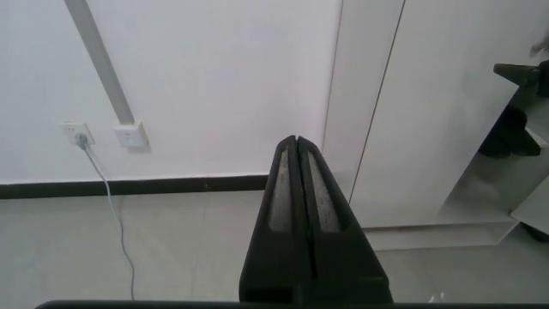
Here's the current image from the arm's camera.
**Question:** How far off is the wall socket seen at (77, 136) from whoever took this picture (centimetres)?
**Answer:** Close to 67cm.

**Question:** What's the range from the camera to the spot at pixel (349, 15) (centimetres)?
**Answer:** 48cm.

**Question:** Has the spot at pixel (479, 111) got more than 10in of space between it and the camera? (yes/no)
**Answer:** Yes

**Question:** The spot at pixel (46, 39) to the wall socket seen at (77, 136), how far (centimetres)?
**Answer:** roughly 23cm

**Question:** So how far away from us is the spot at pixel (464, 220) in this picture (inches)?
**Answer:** 26in, roughly.

